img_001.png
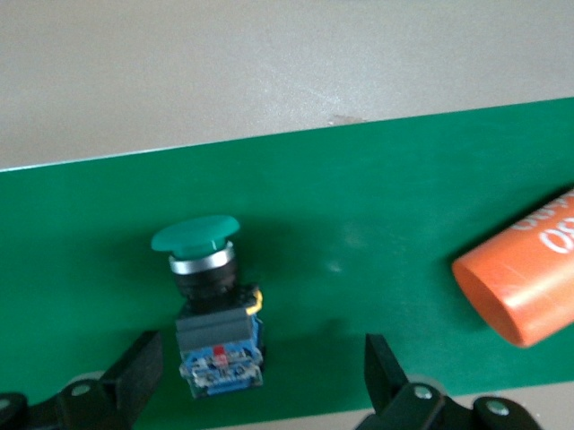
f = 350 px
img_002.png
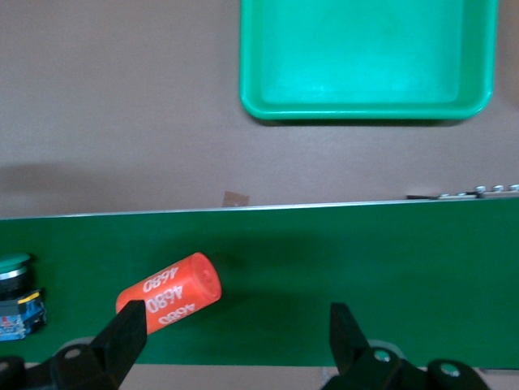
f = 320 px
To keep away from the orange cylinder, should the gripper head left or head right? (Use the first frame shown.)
left
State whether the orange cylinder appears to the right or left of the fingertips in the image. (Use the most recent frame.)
left
